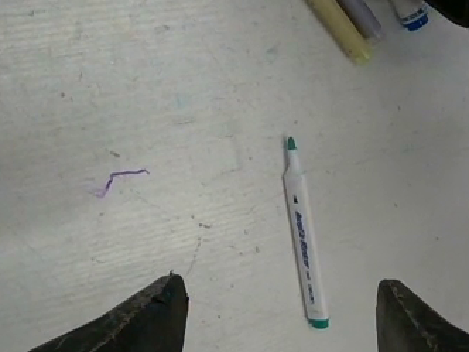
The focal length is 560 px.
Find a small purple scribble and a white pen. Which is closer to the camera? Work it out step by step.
Small purple scribble: pixel (101, 194), depth ≈ 25.9 cm
White pen: pixel (295, 177), depth ≈ 29.9 cm
Compare the depths: 25.9 < 29.9
Answer: small purple scribble
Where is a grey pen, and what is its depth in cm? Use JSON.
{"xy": [355, 0], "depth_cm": 29.4}
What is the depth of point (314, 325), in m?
0.328
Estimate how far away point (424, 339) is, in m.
0.098
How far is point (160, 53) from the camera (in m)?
0.260
